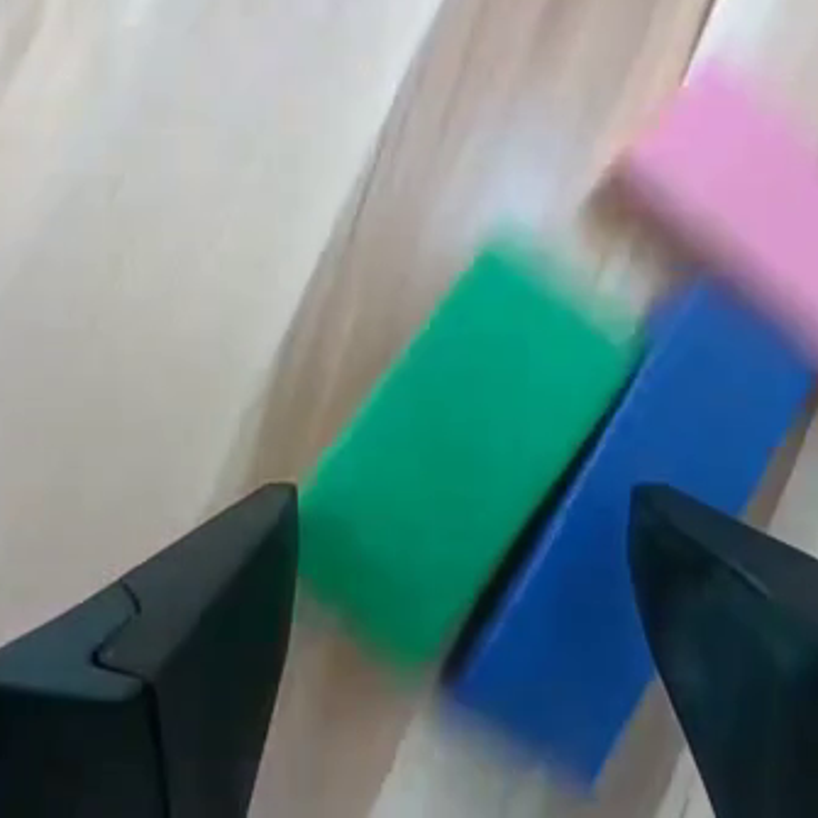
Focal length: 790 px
From the end effector fingertips to the green block it is 9 millimeters.
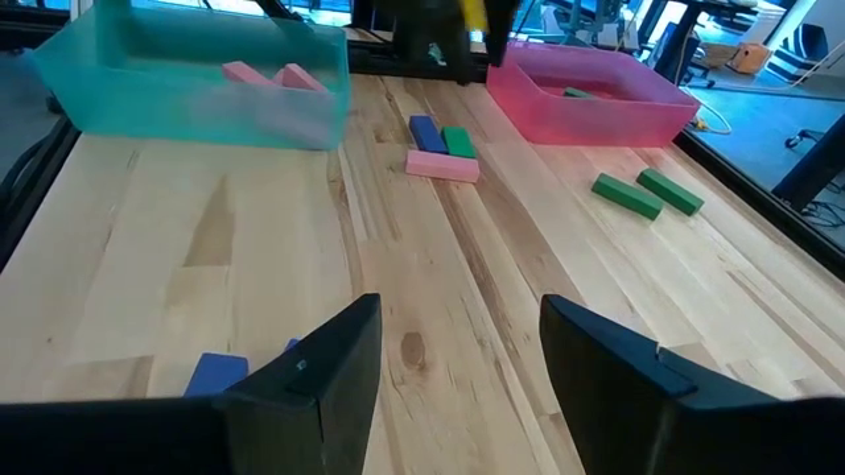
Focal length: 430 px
From the end effector fingertips to the green block at (629, 197) it is 414 millimeters.
